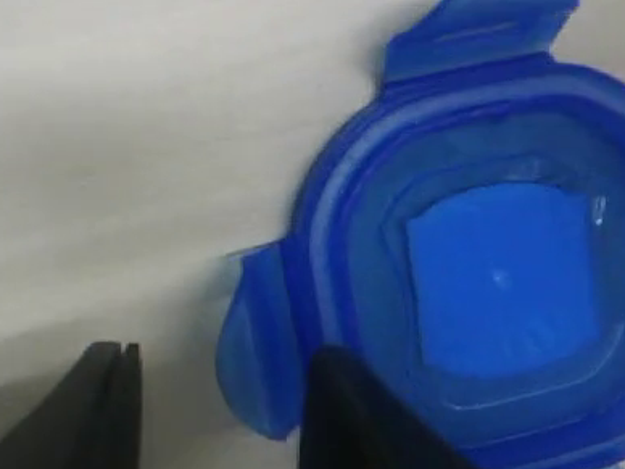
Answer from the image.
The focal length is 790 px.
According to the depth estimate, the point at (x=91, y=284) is 6.0 in from the camera.
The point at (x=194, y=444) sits 6.2 in from the camera.
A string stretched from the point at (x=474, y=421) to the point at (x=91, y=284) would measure 3.2 in.
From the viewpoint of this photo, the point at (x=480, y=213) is 6.5 in away.
